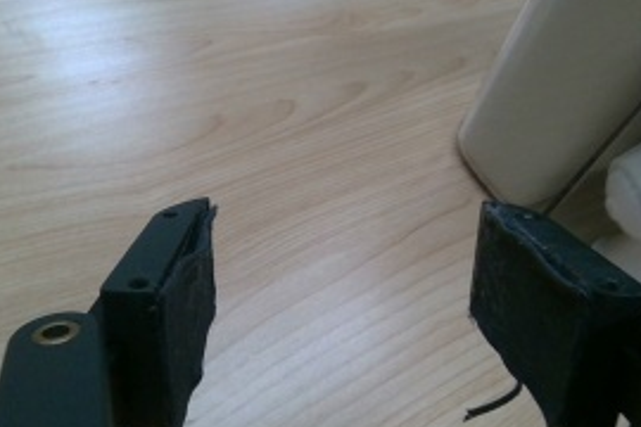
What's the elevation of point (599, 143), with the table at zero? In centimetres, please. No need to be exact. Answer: 6
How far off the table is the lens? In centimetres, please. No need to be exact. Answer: 17
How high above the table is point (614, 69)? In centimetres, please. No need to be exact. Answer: 8
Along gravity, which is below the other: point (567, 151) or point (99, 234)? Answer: point (99, 234)
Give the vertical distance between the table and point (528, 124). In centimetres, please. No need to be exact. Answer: 5
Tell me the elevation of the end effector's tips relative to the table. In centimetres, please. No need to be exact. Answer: 8
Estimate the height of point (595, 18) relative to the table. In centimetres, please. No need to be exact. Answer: 10
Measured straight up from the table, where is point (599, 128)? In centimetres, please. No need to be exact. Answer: 6
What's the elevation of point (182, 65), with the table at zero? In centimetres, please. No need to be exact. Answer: 0
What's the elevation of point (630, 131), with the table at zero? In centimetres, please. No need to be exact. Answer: 7
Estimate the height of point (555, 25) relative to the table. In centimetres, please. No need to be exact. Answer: 9
